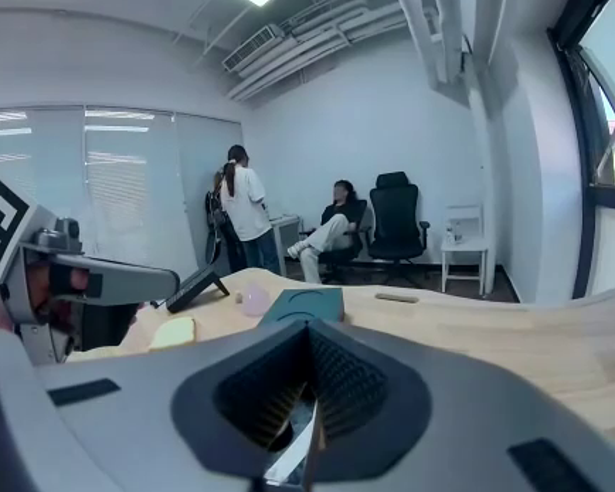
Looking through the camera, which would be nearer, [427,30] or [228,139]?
[427,30]

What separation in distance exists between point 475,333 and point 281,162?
3.11 m

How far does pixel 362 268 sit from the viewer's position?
8.612 ft

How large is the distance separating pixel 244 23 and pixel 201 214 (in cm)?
269.6

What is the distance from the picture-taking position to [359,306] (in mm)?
547

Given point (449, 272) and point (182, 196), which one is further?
point (182, 196)

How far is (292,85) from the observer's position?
2.60 meters

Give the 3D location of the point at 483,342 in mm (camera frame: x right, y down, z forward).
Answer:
(317, 186, 316)

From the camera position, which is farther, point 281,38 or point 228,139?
point 228,139

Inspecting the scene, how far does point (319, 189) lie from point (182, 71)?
2.59 metres

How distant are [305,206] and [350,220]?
2.875 feet

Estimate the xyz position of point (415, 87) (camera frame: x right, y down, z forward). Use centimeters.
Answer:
(118.9, -168.8, 179.0)

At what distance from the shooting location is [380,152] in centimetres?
222.6

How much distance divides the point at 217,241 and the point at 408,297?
2.50 metres

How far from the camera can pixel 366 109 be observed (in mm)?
2167

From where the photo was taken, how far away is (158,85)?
1.96 metres

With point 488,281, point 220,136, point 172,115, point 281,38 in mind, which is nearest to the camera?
point 488,281

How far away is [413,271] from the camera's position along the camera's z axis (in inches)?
91.52

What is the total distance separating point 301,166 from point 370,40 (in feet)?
6.22

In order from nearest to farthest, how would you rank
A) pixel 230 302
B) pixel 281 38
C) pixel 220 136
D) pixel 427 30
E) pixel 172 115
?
pixel 230 302 < pixel 427 30 < pixel 281 38 < pixel 172 115 < pixel 220 136

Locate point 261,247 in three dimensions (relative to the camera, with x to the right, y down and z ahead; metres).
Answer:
(-0.436, 0.018, 2.014)

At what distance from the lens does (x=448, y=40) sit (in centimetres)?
90.2

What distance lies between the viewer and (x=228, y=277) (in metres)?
0.94
